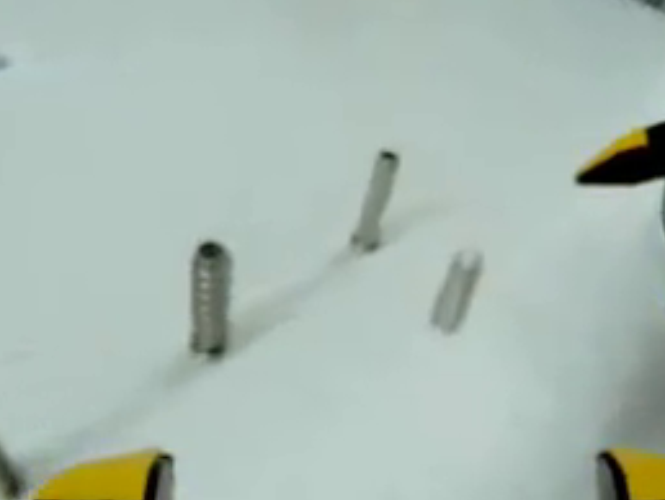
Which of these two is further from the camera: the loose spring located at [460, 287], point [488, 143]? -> point [488, 143]
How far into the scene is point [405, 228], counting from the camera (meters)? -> 0.32 m
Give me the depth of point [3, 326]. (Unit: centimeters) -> 22 cm
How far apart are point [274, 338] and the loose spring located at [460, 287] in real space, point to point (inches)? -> 4 in
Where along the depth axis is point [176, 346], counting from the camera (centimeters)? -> 23 cm
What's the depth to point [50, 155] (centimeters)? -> 31 cm
